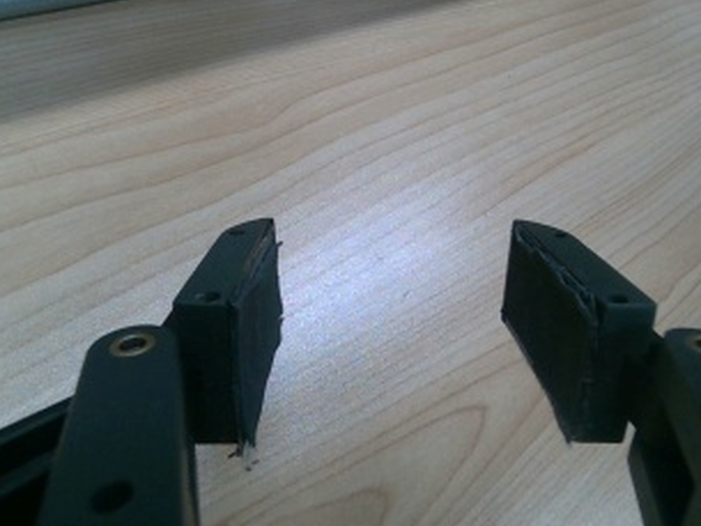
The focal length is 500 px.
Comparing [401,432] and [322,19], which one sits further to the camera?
[322,19]

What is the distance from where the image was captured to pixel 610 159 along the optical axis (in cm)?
22.0

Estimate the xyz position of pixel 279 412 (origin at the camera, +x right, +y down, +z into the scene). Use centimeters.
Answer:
(-1.9, 4.0, 13.5)

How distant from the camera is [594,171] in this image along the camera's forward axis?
213mm

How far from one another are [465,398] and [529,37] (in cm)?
19.3

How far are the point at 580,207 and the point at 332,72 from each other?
0.377ft

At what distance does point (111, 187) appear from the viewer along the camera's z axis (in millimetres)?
155

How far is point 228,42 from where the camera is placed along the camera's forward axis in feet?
0.645

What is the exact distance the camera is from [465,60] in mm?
228

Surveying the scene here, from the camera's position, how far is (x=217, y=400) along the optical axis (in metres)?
0.082

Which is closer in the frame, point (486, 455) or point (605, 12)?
point (486, 455)

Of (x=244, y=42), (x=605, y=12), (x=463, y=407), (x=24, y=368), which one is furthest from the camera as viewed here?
(x=605, y=12)

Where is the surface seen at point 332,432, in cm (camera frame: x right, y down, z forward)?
(-0.5, 4.6, 13.6)

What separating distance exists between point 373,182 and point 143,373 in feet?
0.413

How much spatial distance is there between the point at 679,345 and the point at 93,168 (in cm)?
15.9

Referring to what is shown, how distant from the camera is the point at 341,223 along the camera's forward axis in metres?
0.169

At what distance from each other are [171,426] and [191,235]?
0.332 feet

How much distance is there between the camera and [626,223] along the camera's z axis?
0.665 ft

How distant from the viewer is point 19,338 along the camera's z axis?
5.07 inches

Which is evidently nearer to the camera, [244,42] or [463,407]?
[463,407]

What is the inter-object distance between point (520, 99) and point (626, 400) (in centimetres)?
17.7

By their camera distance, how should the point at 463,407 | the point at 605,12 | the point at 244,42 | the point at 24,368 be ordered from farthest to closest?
the point at 605,12 > the point at 244,42 > the point at 463,407 > the point at 24,368

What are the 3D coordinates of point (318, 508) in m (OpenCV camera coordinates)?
(-0.008, 0.062, 0.126)
